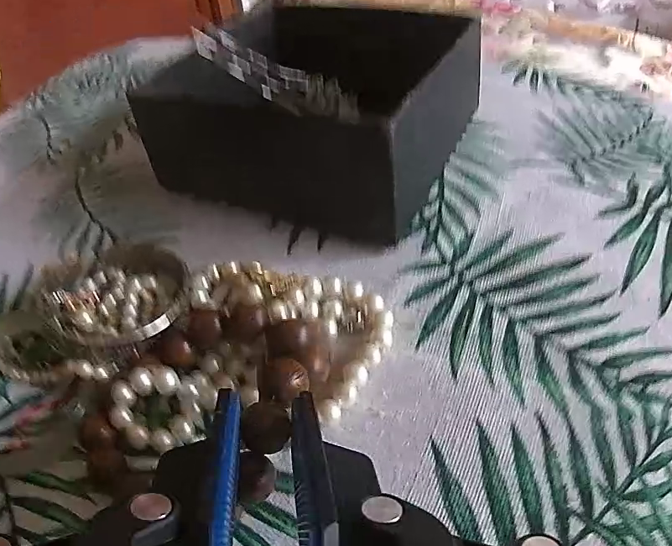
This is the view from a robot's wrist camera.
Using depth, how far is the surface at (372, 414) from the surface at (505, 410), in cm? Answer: 4.2 centimeters
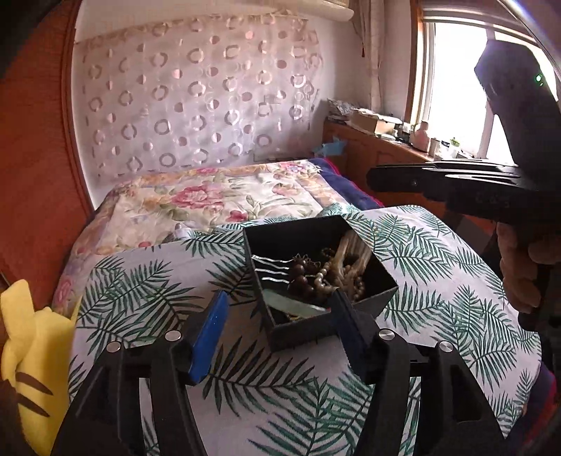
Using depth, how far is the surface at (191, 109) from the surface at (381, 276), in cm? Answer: 196.3 centimeters
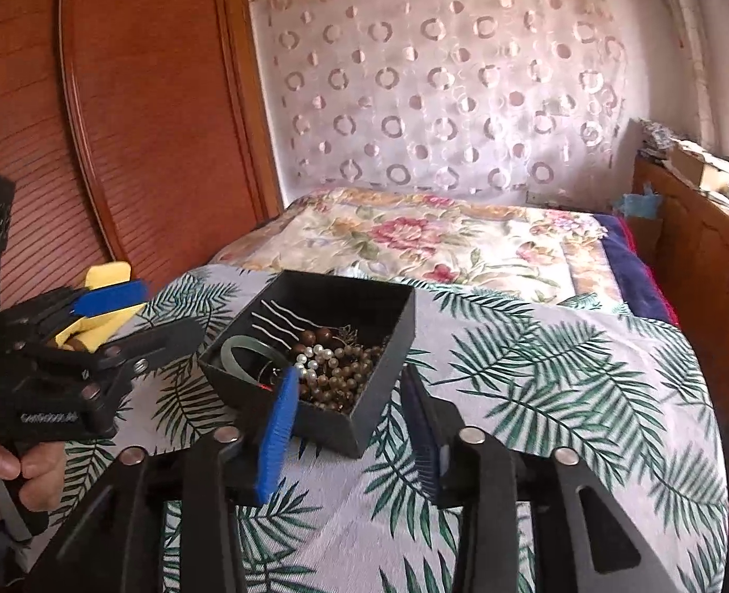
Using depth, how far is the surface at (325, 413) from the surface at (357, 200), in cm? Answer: 130.7 centimeters
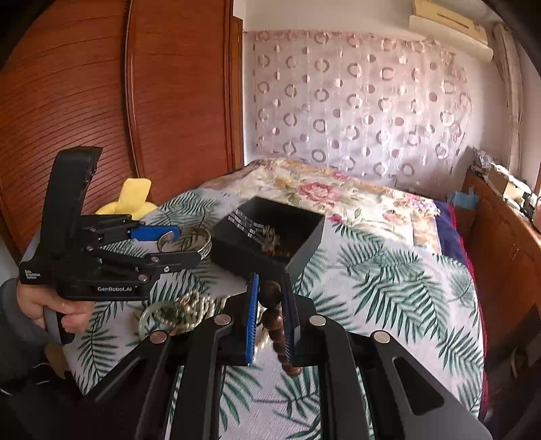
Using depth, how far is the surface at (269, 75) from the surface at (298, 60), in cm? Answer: 36.4 centimeters
